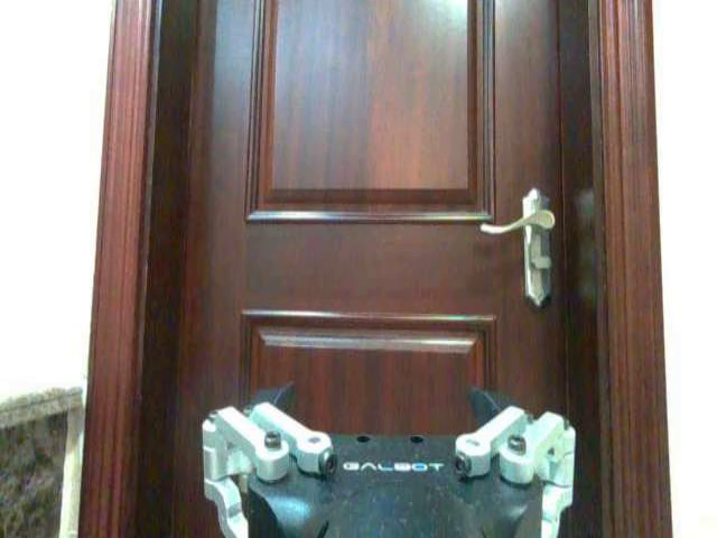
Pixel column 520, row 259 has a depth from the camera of 61.0 centimeters.
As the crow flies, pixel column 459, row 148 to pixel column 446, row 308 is 21.1 centimeters.
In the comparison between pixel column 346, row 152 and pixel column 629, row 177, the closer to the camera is pixel column 629, row 177.
